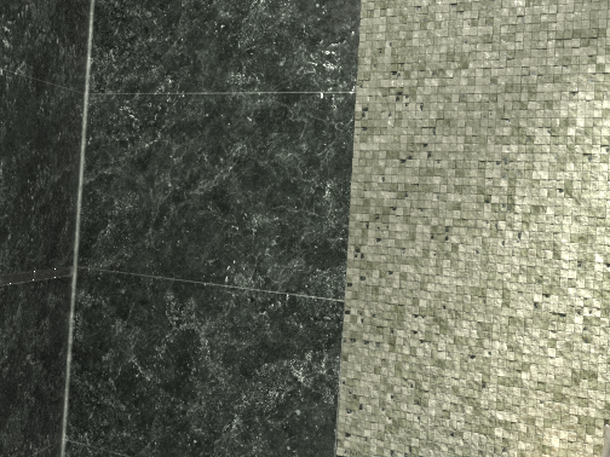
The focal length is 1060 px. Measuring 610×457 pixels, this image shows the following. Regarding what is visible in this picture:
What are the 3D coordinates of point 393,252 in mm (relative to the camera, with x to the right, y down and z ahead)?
(227, 60, 2683)

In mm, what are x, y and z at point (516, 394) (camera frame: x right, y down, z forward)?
(496, 390, 2474)

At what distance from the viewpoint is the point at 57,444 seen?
3.37m

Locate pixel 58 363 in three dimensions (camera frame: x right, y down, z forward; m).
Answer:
(-0.76, 0.42, 3.33)

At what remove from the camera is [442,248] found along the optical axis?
260 cm

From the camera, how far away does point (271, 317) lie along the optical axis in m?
2.92

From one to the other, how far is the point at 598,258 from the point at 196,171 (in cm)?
124

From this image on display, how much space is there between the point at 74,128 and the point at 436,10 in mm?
1272

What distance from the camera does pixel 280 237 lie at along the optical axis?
9.53 feet

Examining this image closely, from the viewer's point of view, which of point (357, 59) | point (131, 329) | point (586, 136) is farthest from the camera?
point (131, 329)

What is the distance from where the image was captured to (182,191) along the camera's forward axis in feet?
10.3

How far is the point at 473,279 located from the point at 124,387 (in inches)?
48.9

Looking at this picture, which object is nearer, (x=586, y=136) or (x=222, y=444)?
(x=586, y=136)

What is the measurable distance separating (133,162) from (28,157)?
35 centimetres

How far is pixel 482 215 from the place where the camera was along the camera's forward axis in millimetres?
2534

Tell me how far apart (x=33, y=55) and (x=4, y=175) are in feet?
1.21

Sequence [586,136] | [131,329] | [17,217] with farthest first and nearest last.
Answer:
1. [131,329]
2. [17,217]
3. [586,136]

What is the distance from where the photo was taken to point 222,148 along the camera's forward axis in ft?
9.96

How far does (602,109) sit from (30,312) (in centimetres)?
172

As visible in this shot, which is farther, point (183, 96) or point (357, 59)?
point (183, 96)

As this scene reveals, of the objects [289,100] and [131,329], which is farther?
[131,329]

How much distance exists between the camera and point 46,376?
10.6ft

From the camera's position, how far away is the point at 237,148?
9.85ft
